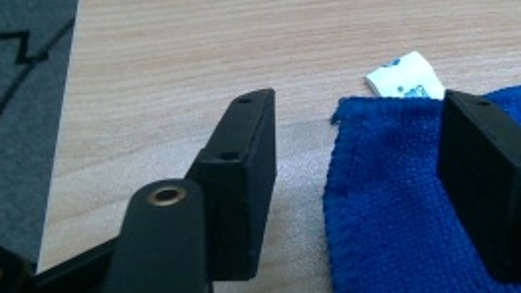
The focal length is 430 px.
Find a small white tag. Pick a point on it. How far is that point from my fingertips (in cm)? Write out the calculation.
Where the fingertips would meet: pixel (354, 129), depth ≈ 11.4 cm
Small white tag: pixel (405, 78), depth ≈ 13.8 cm
Ahead = object depth − fingertip depth = 13.8 − 11.4 = 2.4 cm
Right of the fingertips ≈ 1.8 cm
Down from the fingertips ≈ -1.5 cm
Total distance = √(ahead² + right² + down²) = √(2.4² + 1.8² + (-1.5)²) = 3.4 cm
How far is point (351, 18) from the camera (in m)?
0.155
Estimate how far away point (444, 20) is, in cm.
15.5
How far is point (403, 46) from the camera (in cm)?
14.8
